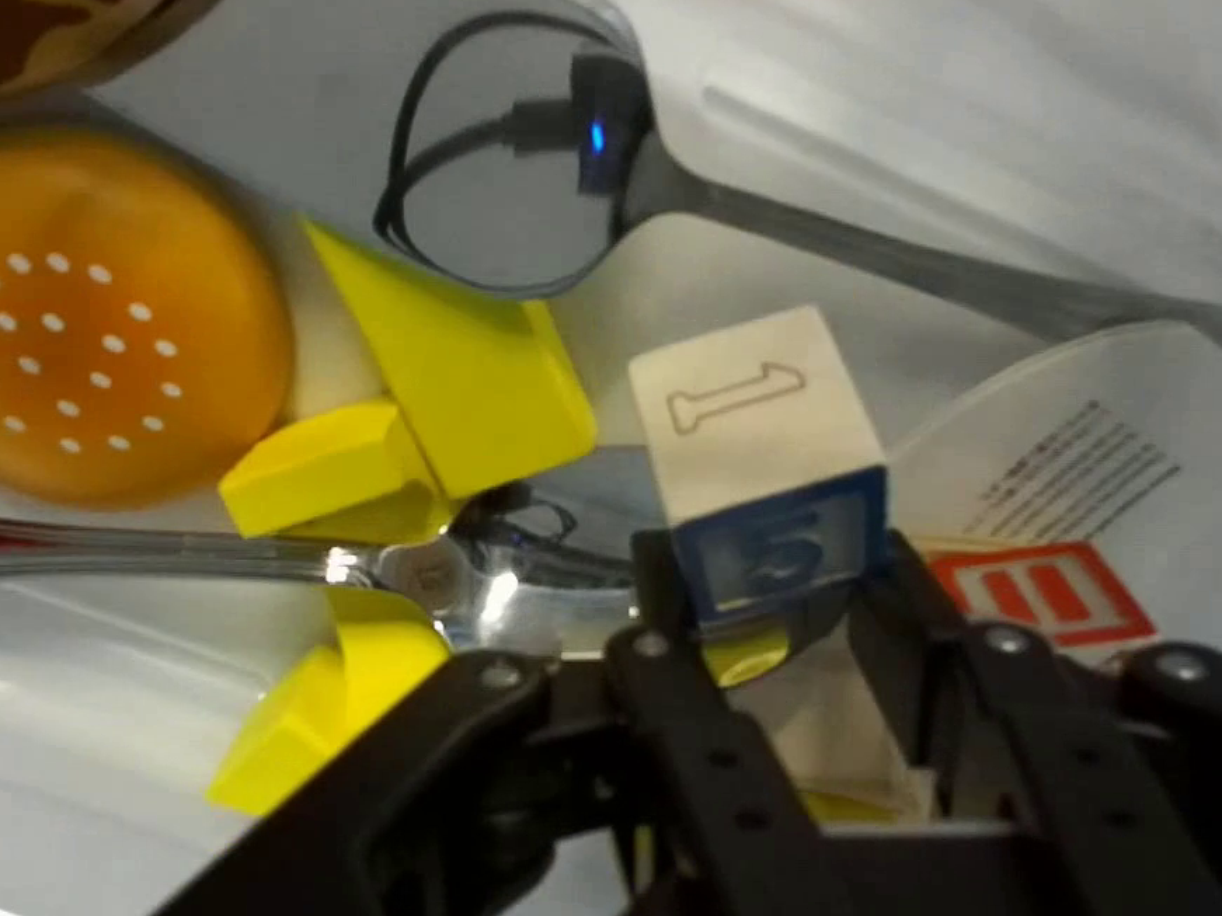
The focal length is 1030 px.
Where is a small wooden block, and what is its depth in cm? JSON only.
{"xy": [756, 410], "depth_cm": 14.3}
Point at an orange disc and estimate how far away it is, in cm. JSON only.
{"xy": [80, 320], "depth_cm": 17.4}
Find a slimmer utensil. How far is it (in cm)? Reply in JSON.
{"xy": [162, 554], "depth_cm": 20.9}
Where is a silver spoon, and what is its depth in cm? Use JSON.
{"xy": [752, 212], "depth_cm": 18.3}
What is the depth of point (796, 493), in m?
0.14
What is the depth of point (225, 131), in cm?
16.2
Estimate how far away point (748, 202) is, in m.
0.18
